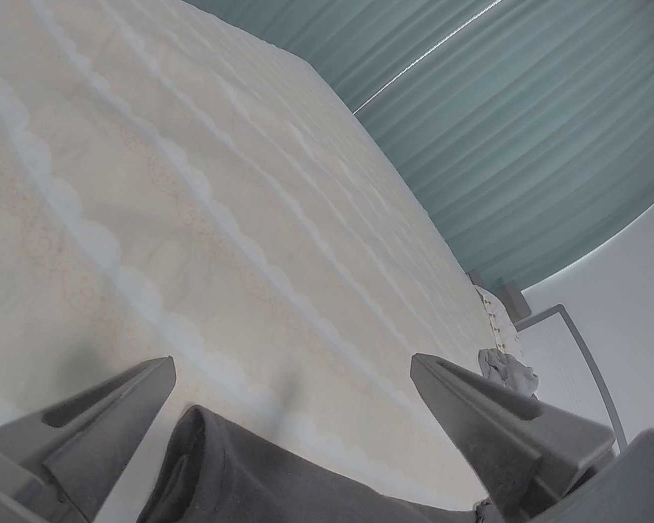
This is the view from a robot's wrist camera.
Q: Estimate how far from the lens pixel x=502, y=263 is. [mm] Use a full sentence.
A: Pixel x=502, y=263 lies at roughly 1705 mm from the camera.
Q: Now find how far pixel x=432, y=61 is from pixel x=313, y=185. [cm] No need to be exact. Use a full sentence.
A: The direct distance between pixel x=313, y=185 and pixel x=432, y=61 works out to 140 cm.
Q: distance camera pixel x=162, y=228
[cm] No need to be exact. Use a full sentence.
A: Seen from the camera, pixel x=162, y=228 lies at a depth of 12 cm.
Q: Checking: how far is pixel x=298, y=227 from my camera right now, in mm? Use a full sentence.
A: The camera is separated from pixel x=298, y=227 by 233 mm.
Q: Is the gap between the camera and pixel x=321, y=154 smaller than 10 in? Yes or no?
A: no
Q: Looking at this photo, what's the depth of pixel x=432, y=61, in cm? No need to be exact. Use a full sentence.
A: The camera is separated from pixel x=432, y=61 by 112 cm.
